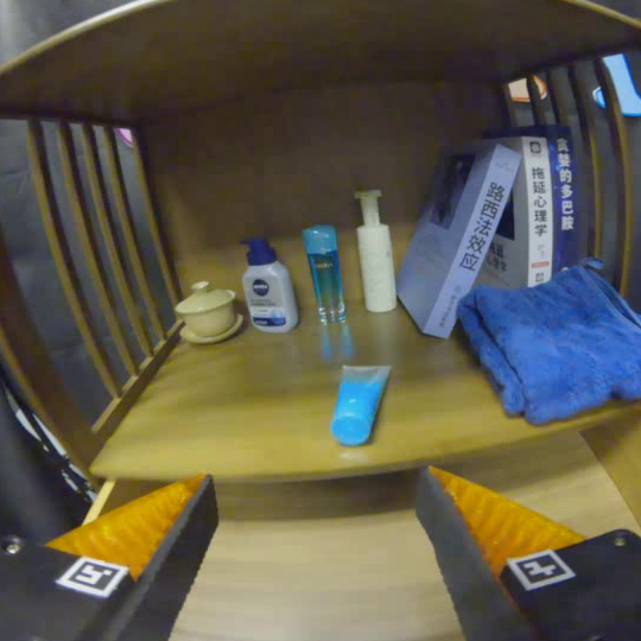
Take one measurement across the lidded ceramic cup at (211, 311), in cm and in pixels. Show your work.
Real size ≈ 8.4 cm
Edge pixels: (179, 321), (238, 303)
Size in pixels = √((238 − 179)² + (321 − 303)²) = 62 px
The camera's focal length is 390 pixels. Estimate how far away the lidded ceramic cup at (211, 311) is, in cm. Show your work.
Distance = focal length × real size ÷ size in pixels = 390 × 8.4 ÷ 62 = 52.8 cm
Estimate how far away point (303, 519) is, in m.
0.359
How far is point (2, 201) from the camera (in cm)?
45.9
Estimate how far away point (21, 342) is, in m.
0.230
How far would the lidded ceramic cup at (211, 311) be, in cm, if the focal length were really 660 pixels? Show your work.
Distance = focal length × real size ÷ size in pixels = 660 × 8.4 ÷ 62 = 89.4 cm
